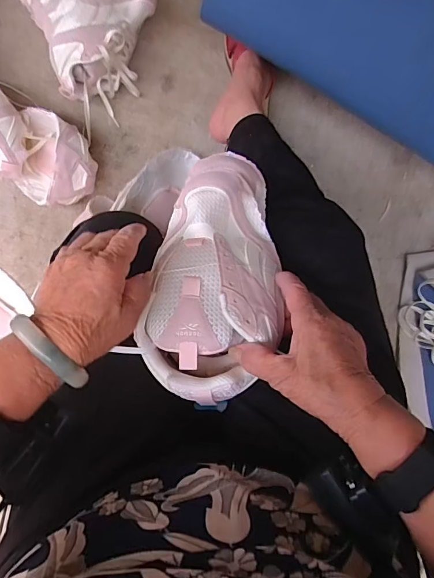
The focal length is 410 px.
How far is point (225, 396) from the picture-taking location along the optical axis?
0.34 metres

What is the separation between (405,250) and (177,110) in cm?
50.1

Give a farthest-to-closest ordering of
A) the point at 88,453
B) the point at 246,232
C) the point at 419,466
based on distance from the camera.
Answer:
1. the point at 246,232
2. the point at 88,453
3. the point at 419,466

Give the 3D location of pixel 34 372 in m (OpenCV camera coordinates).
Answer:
(-0.116, 0.053, 0.260)

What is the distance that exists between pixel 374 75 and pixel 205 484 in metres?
0.62

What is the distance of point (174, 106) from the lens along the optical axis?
77.4 cm

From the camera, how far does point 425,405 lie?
2.460ft

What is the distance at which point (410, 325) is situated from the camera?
0.75m

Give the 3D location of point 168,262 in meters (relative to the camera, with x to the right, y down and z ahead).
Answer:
(-0.044, -0.024, 0.373)

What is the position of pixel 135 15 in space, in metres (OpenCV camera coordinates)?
(-0.136, -0.458, 0.686)

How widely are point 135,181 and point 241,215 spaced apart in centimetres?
30.9

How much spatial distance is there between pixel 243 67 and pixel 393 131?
26.3 centimetres

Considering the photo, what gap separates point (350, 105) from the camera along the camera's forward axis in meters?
0.66

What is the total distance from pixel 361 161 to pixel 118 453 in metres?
0.68

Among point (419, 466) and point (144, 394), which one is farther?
point (144, 394)

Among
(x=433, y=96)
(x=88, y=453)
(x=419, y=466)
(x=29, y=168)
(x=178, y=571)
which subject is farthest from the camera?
(x=29, y=168)

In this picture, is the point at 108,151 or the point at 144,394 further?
the point at 108,151

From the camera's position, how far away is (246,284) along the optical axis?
0.35 m

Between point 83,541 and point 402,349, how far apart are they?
648 mm

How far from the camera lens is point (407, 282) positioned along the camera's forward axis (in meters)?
0.76

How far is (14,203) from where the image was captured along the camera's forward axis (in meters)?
0.78

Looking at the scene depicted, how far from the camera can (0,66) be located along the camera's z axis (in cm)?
81.1

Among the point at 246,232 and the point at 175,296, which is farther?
the point at 246,232
